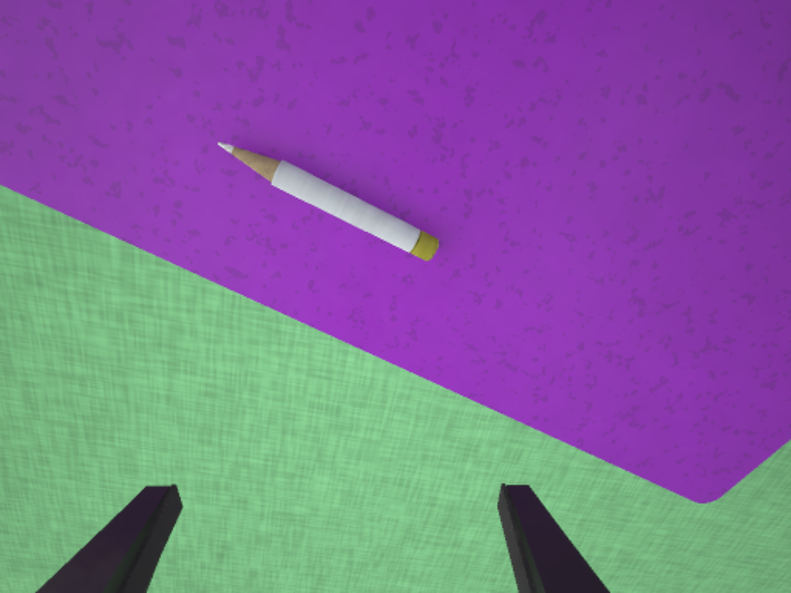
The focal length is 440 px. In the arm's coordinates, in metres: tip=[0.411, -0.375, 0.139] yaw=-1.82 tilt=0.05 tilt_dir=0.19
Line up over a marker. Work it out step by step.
Marker: at (339, 203)
Where the gripper would land: (368, 289)
Offset right in the image ~ -0.012 m
Offset up in the image ~ 0.046 m
Image right, in the arm's axes = (cos(yaw), sin(yaw)) = (cos(-1.82), sin(-1.82)) = (-0.247, -0.969)
Image up, in the arm's axes = (-sin(yaw), cos(yaw)) = (0.969, -0.247)
Move = offset right * image right + offset up * image up = -0.012 * (-0.247, -0.969) + 0.046 * (0.969, -0.247) = (0.048, 0.000) m
New position = tip + move = (0.411, -0.375) + (0.048, 0.000) = (0.459, -0.375) m
Distance to move = sqrt(0.048**2 + 0.000**2) = 0.048 m
Lined up already (within 0.02 m)? 0.048 >= 0.02, so no
